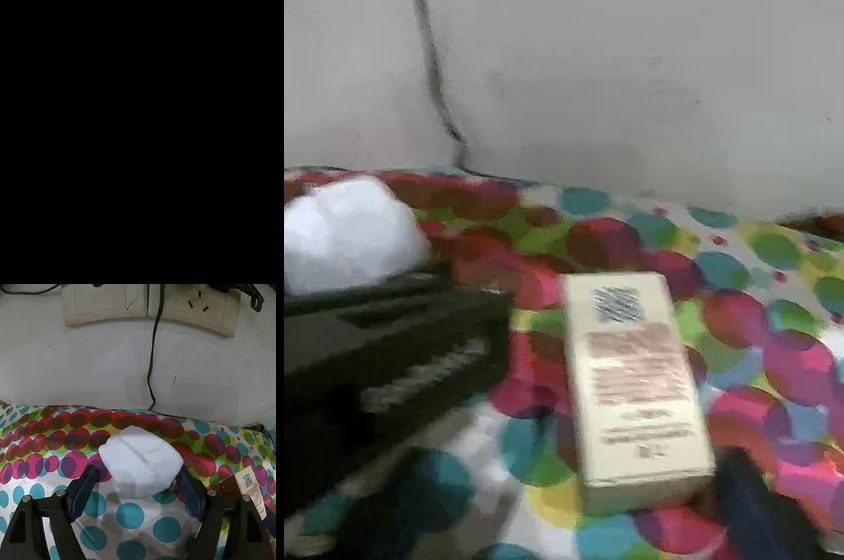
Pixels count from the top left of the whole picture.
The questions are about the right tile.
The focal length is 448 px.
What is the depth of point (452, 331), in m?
0.08
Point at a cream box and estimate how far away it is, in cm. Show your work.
Pixel: (628, 389)
Opposite edges: (571, 396), (695, 381)
Size in the image = √((695 − 571)² + (396 − 381)²) = 125 px
Physical size ≈ 3.0 cm
Distance = focal length × physical size / size in the image = 448 × 3.0 / 125 = 10.8 cm
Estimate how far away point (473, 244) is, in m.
0.18
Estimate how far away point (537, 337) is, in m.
0.15
